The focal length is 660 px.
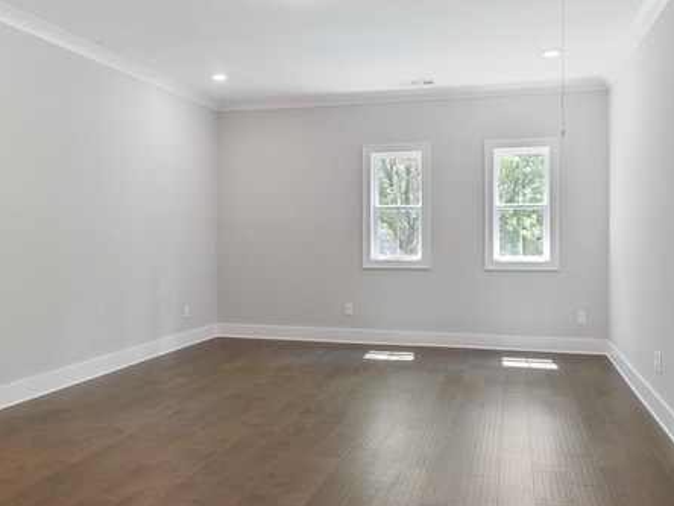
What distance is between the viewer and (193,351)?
647 cm

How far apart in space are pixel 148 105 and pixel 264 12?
2.06 m

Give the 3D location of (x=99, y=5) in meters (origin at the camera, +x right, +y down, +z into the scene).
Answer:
(-1.56, -1.62, 4.22)

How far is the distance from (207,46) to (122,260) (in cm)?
196

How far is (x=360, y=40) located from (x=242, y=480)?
3.40m

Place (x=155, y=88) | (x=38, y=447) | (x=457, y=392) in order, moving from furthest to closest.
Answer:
(x=155, y=88)
(x=457, y=392)
(x=38, y=447)

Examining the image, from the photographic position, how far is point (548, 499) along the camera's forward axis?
2.90 m

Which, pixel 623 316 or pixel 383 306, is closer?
pixel 623 316

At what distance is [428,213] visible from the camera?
6921mm

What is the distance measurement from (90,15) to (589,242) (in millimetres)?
4887

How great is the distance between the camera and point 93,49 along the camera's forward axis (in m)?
5.11

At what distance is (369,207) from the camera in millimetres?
7116

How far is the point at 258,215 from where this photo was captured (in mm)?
7399

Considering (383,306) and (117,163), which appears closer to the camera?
(117,163)

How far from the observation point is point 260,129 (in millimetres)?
7393

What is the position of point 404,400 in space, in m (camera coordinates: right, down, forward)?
(0.47, 1.02, 4.61)

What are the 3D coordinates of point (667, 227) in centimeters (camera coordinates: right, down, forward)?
(193, -15, 392)

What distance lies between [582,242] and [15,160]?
5077 mm

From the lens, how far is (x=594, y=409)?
175 inches

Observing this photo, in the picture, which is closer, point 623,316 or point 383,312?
point 623,316

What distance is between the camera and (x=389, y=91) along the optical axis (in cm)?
688

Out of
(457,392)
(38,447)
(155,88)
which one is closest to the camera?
(38,447)

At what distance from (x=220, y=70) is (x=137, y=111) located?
2.77 feet
